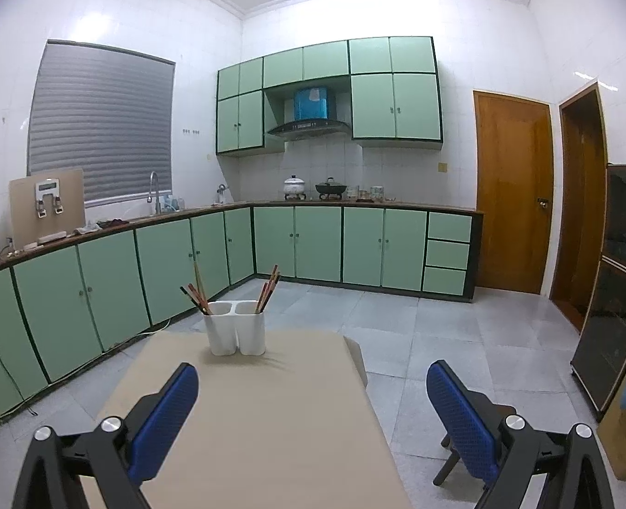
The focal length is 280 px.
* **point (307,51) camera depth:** 2.29m
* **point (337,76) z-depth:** 2.26m
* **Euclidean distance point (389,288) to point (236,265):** 1.42m
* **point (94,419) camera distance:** 0.85m
